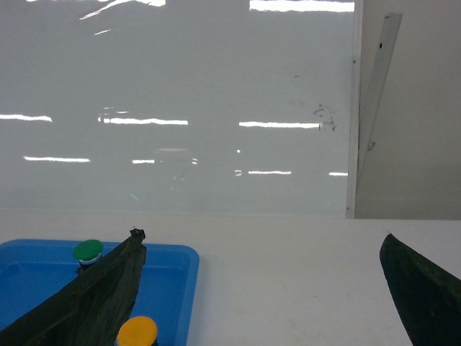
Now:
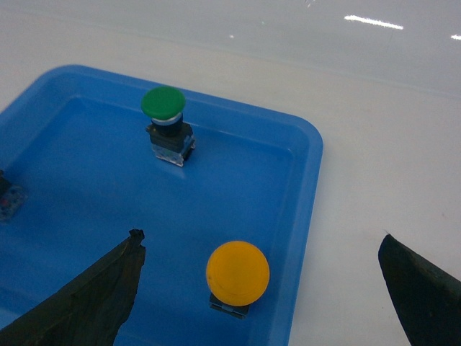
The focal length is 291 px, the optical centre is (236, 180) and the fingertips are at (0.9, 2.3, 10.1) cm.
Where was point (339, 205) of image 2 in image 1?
[217, 297]
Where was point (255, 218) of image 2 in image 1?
[158, 318]
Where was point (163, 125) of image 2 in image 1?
[88, 264]
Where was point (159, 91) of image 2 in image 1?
[85, 242]
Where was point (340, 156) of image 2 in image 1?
[215, 265]
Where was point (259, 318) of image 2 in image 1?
out of view
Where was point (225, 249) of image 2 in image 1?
[130, 322]
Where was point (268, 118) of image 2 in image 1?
[162, 249]
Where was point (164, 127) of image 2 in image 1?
[89, 265]
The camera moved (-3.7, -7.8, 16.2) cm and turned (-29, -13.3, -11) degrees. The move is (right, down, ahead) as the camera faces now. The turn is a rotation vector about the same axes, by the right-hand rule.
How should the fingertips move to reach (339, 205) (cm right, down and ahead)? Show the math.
Same point in image 1: (217, 297)
Lens distortion: small
With the camera's turn undone = (217, 297) rotated by (29, 13.3, 11) degrees = (278, 145)
Shift in x = 278 − 339 = -61 px
Pixels from centre = 278 − 236 = 42 px
Depth = (focal length × move right − pixels from centre × move ahead) ÷ shift = (291 × (-3.7) − 42 × 16.2) ÷ (-61) = (-1076.7 − 680.4) ÷ (-61) = -1757.1 ÷ (-61) = 28.8 cm
Right of the camera = (x − centre x) × depth ÷ focal length = (339 − 236) × 28.8 ÷ 291 = 10.2 cm
Down from the camera = (y − centre y) × depth ÷ focal length = (205 − 180) × 28.8 ÷ 291 = 2.5 cm
From the fingertips = (right, down, depth) − fingertips = (10.2, 2.5, 28.8) − (0.9, 2.3, 10.1) = (9.3, 0.2, 18.7) cm
Would closing now pinch that exact spot? no
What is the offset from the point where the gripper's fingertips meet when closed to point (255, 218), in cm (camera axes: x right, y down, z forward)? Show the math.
Same point in image 1: (158, 318)
Lens distortion: small
With the camera's turn undone = (158, 318) rotated by (29, 13.3, 11) degrees = (223, 151)
Shift in y = 151 − 218 = -67 px
Pixels from centre = 151 − 180 = -29 px
Depth = (focal length × move down − pixels from centre × move ahead) ÷ shift = (291 × (-7.8) − (-29) × 16.2) ÷ (-67) = (-2269.8 − (-469.8)) ÷ (-67) = -1800 ÷ (-67) = 26.9 cm
Right of the camera = (x − centre x) × depth ÷ focal length = (255 − 236) × 26.9 ÷ 291 = 1.8 cm
Down from the camera = (y − centre y) × depth ÷ focal length = (218 − 180) × 26.9 ÷ 291 = 3.5 cm
From the fingertips = (right, down, depth) − fingertips = (1.8, 3.5, 26.9) − (0.9, 2.3, 10.1) = (0.9, 1.2, 16.8) cm
Would closing now pinch that exact spot? no
